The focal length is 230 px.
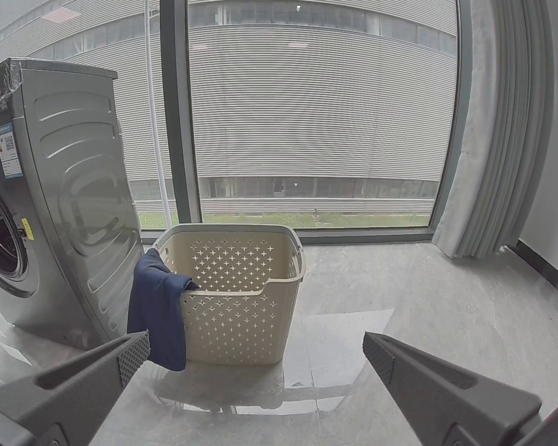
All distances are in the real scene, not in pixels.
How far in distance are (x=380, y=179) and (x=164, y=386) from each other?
4.380 ft

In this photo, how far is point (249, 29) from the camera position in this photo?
82.1 cm

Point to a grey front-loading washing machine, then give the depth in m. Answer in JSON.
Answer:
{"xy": [46, 198], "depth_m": 0.332}

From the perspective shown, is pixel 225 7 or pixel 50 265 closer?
pixel 50 265

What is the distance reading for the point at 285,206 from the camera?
1241 mm

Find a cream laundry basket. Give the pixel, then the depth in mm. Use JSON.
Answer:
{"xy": [241, 286], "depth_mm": 759}

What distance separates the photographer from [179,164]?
0.92m

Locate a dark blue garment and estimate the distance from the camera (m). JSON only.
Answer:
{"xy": [160, 304], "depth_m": 0.423}

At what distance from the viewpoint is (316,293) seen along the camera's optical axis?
924mm

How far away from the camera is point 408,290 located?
947 mm

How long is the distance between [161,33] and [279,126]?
66.2 centimetres

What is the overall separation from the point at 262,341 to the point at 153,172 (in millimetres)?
944

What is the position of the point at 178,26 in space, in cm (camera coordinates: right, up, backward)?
(-38.3, 80.4, -68.8)

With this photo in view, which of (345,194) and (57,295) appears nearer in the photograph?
(57,295)

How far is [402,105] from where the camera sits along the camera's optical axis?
1043mm

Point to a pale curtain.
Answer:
(498, 102)

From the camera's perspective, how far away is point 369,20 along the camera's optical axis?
83.6 cm

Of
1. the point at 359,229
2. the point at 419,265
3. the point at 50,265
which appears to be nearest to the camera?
the point at 50,265

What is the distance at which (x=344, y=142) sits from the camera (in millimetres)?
1114

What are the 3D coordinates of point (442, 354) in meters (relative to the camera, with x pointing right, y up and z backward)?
(0.570, -0.445, -0.639)

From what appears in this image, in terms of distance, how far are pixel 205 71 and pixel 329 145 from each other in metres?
0.69
